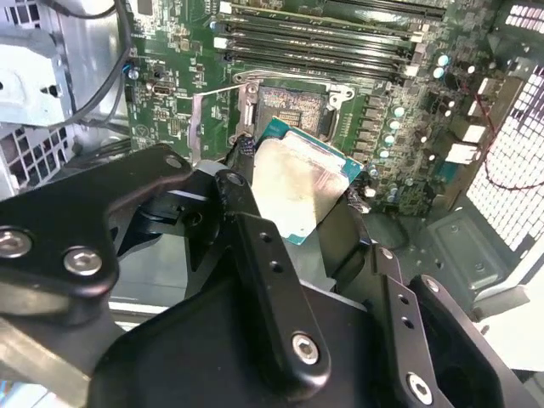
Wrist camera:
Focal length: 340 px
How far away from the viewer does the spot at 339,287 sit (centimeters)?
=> 12 cm
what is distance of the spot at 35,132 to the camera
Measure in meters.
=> 0.27 m
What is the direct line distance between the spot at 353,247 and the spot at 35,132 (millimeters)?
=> 276 mm
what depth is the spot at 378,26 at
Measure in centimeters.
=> 25 cm
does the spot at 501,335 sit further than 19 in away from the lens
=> No
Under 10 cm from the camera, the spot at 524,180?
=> No
